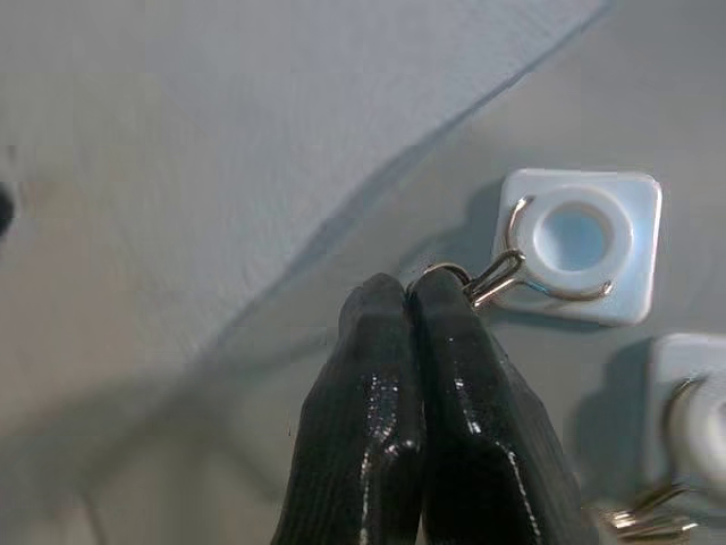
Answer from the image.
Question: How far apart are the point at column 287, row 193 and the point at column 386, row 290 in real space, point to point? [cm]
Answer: 10.5 cm

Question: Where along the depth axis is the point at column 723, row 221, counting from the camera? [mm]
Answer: 118 mm

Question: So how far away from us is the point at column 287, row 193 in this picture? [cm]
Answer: 18.3 cm

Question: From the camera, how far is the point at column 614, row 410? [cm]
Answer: 11.9 cm

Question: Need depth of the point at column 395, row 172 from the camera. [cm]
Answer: 16.7 cm

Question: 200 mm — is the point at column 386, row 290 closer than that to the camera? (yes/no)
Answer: Yes

